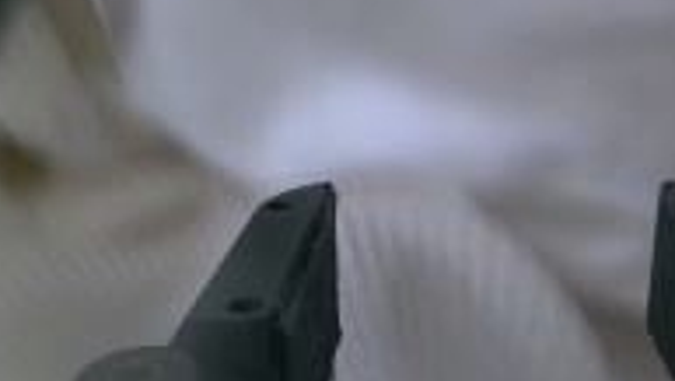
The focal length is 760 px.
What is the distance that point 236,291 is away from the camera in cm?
7.9

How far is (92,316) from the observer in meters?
0.167

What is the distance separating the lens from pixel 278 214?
98mm

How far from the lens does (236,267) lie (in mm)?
85

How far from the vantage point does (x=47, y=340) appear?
6.47 inches

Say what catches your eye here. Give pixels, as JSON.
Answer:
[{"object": "white cloth", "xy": [533, 92]}]

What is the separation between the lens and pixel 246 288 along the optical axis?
0.261 ft

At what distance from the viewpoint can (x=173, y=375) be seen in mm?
69
